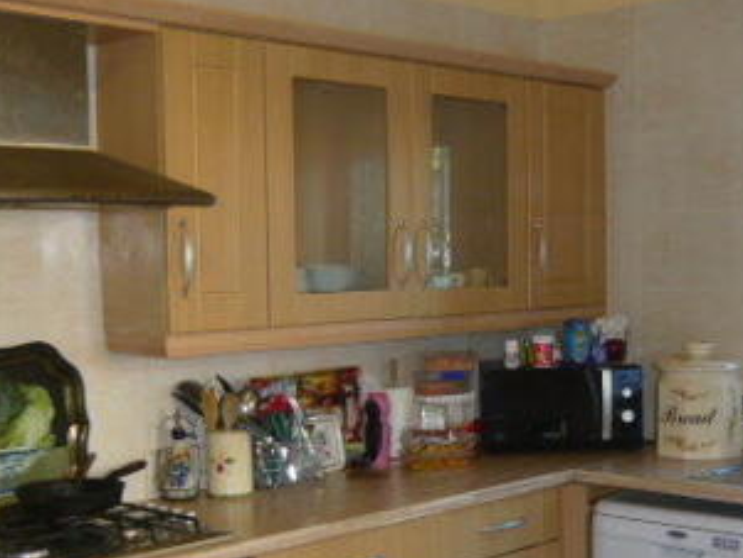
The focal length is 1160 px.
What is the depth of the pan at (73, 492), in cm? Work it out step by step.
Opposite edges: (15, 494), (146, 467)
Real size: about 32.5 cm
Size in pixels = sqrt((146 - 15)^2 + (494 - 467)^2) = 134 px
Distance = focal length * real size / size in pixels = 1160 * 32.5 / 134 = 281.3 cm
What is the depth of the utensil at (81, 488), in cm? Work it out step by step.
Opposite edges: (15, 494), (146, 467)
Real size: about 32.5 cm
Size in pixels = sqrt((146 - 15)^2 + (494 - 467)^2) = 134 px
Distance = focal length * real size / size in pixels = 1160 * 32.5 / 134 = 281.3 cm
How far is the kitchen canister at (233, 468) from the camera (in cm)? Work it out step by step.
Opposite edges: (230, 429), (230, 498)
Real size: about 19.7 cm
Size in pixels = 498 - 429 = 69 px
Distance = focal length * real size / size in pixels = 1160 * 19.7 / 69 = 331.2 cm
